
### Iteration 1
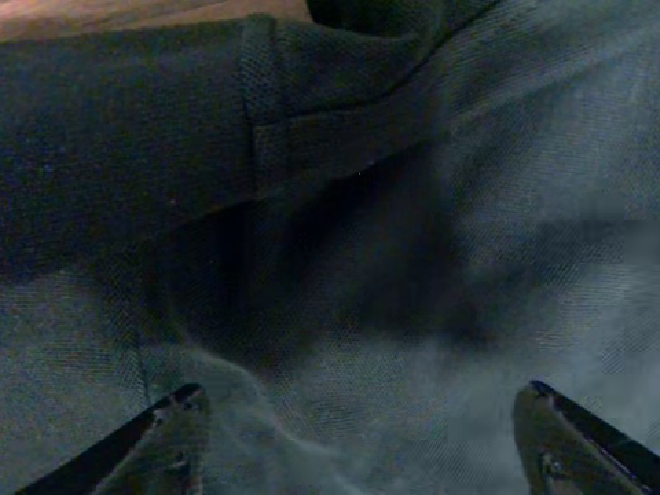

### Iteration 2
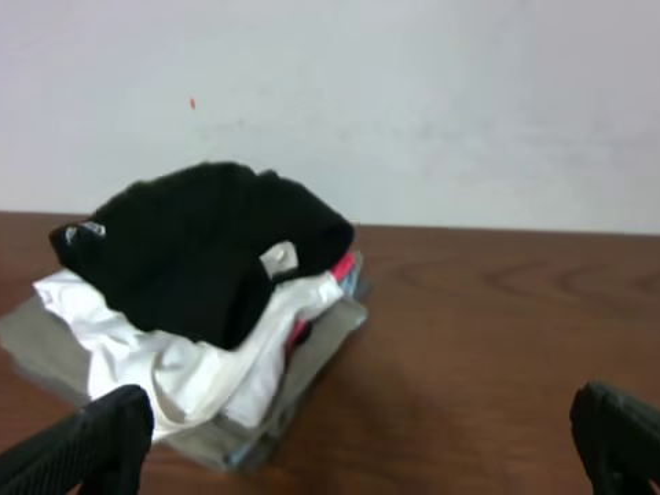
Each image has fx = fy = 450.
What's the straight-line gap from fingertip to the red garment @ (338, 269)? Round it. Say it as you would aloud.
thirty-four centimetres
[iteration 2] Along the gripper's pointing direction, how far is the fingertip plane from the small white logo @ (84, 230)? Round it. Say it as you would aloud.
twenty-eight centimetres
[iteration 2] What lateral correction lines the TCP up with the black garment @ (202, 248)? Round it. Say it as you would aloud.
left by fourteen centimetres
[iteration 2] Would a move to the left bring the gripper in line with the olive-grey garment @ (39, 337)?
yes
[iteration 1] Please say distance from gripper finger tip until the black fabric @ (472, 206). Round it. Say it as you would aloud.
five centimetres
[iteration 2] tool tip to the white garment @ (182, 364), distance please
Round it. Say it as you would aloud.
twenty-eight centimetres
